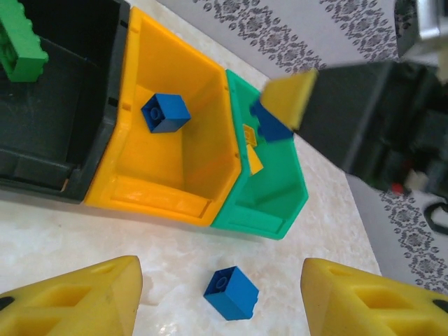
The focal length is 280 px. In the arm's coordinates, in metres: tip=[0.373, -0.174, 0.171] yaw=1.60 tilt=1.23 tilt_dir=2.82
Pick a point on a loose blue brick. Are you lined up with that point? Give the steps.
Loose blue brick: at (231, 292)
Where the gripper would land if it went straight down: (60, 318)
Offset right in the picture ≈ 0.129 m
Offset up in the picture ≈ 0.031 m
Picture right, in the arm's axes = (cos(yaw), sin(yaw)) = (cos(1.60), sin(1.60)) = (-0.029, 1.000)
Picture up, in the arm's axes = (-sin(yaw), cos(yaw)) = (-1.000, -0.029)
Move = offset right × picture right + offset up × picture up = 0.129 × (-0.029, 1.000) + 0.031 × (-1.000, -0.029) = (-0.035, 0.128) m
Target = tip + move = (0.373, -0.174) + (-0.035, 0.128) = (0.338, -0.046) m
Length of the move = √((-0.035)² + 0.128²) = 0.133 m
Lined up (within 0.02 m)? 0.133 ≥ 0.02, so no
